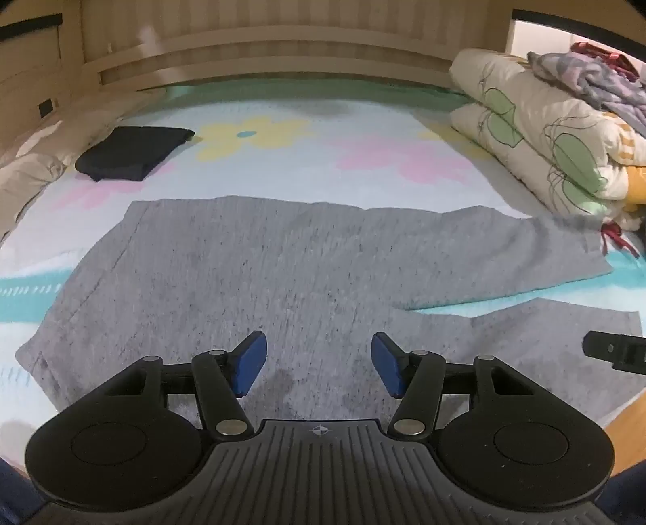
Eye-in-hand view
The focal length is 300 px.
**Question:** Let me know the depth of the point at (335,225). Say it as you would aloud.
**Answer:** Four hundred seven millimetres.

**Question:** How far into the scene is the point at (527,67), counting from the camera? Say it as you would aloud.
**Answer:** Four hundred sixty-two millimetres.

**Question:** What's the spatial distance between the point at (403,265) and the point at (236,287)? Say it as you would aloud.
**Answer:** One hundred ninety-five millimetres.

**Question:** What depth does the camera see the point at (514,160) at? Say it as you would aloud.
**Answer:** Five hundred fifty millimetres.

